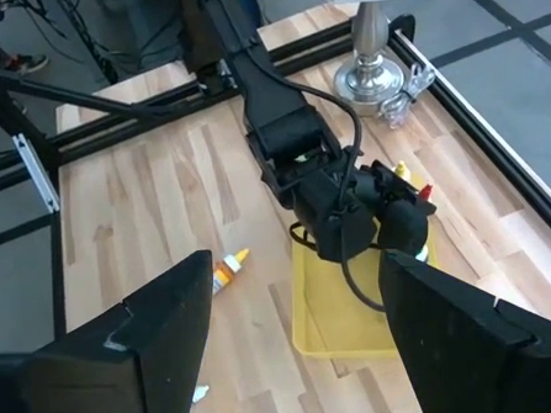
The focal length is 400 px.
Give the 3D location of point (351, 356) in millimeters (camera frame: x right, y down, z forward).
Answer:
(100, 197, 528)

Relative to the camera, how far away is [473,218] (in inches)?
23.56

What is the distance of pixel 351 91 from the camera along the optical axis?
2.381ft

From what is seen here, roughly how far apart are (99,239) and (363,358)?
0.476 meters

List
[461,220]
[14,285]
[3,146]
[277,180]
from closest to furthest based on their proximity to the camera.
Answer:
[277,180], [461,220], [14,285], [3,146]

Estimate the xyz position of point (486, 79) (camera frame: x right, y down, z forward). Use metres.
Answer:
(0.966, -0.583, 1.835)

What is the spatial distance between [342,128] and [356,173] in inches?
11.59

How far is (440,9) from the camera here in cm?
214.9

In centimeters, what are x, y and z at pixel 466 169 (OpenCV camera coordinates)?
(30.5, -5.9, 64.3)

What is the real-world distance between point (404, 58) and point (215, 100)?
0.383m

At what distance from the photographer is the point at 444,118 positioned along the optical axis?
0.702 meters

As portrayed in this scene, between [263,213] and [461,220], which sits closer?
[461,220]

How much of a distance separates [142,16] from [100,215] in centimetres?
191.7

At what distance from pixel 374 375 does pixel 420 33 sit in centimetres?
201.3

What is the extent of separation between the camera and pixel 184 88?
32.61 inches

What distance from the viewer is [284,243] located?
63.1 cm

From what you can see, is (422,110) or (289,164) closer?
(289,164)

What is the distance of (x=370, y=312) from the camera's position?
1.816 feet

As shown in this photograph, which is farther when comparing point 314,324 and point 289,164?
point 314,324

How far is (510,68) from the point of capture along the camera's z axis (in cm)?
184.6

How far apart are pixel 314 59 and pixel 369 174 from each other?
0.443 m

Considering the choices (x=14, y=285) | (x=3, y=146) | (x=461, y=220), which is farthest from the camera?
(x=3, y=146)

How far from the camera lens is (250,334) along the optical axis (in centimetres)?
56.5
